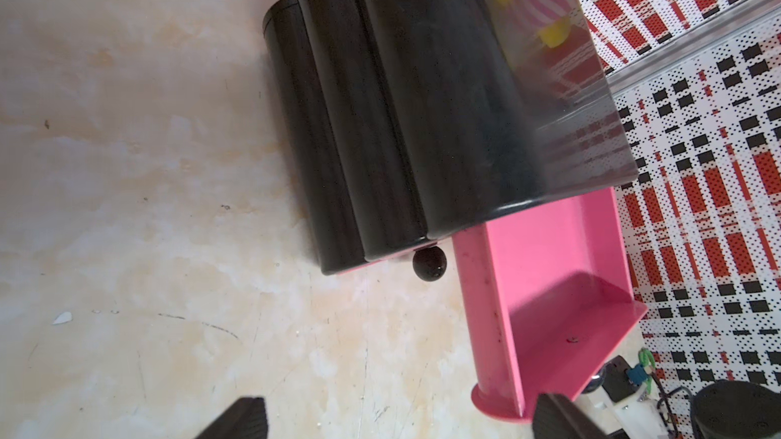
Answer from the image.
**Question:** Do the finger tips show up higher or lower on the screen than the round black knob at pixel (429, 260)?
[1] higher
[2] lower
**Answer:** 2

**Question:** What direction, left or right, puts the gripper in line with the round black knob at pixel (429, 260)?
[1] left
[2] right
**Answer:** 2

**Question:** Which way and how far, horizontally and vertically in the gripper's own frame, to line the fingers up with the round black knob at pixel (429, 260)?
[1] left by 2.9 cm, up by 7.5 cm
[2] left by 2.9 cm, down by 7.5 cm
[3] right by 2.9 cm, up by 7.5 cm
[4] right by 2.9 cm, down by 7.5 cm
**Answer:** 4

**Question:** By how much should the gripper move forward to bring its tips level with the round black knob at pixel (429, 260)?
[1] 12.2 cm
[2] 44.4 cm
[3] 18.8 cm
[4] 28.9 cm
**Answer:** 3

